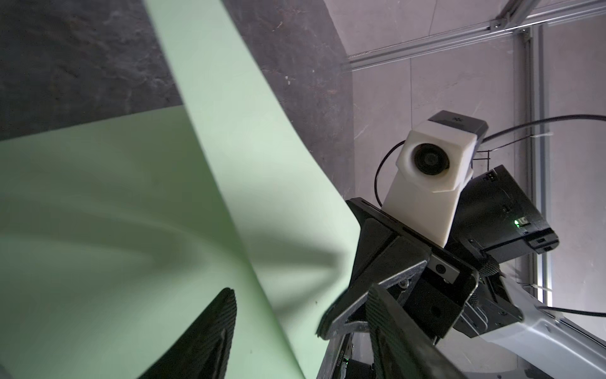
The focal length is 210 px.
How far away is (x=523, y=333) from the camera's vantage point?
8.80 inches

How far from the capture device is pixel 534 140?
0.545 meters

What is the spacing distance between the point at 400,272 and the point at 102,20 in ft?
0.650

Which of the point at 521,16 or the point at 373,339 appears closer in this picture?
the point at 373,339

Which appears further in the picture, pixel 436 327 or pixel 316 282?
pixel 436 327

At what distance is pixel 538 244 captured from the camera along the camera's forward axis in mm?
176

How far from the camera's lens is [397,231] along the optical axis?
0.150 meters

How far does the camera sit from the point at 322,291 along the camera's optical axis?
0.339 ft

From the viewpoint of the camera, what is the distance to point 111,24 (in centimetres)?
10.5

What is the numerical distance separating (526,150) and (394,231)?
69.9cm

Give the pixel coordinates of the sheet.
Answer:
(131, 197)

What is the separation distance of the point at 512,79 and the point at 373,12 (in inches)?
16.83

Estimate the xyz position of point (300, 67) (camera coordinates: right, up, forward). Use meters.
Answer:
(-0.003, 0.154, 0.312)

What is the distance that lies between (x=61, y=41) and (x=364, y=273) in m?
0.176

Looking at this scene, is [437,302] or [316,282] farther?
[437,302]

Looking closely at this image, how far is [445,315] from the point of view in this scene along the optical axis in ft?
0.473

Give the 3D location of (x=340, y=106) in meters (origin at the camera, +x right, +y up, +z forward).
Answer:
(0.097, 0.172, 0.536)

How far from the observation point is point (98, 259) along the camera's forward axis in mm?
94
